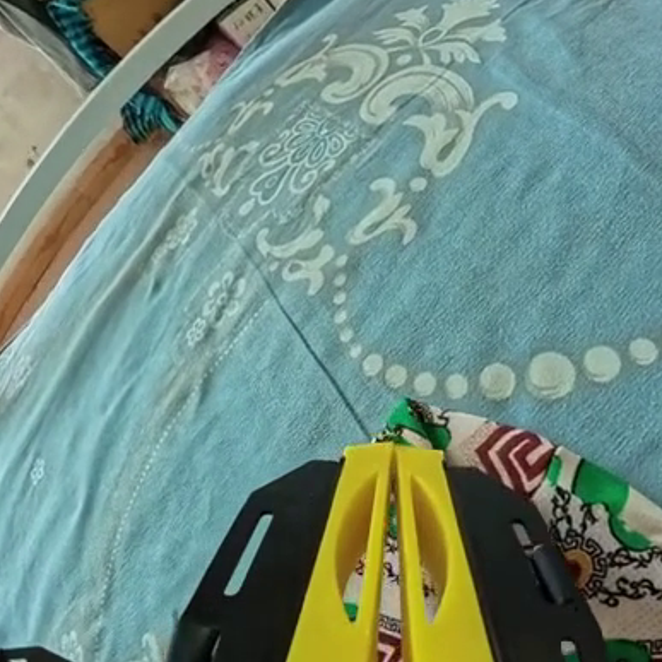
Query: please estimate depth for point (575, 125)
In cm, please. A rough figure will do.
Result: 26
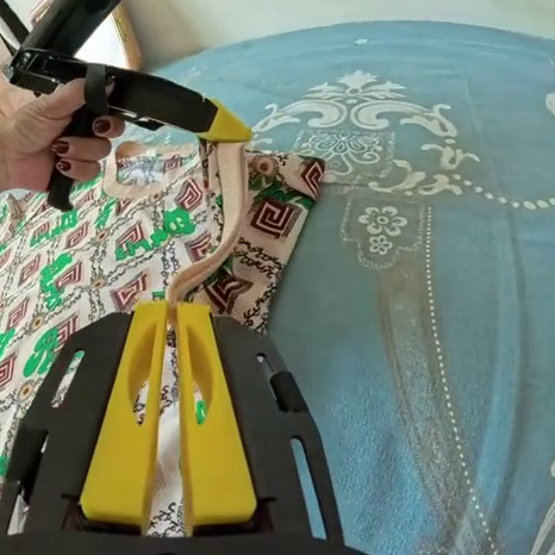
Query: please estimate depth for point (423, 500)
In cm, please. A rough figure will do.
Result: 14
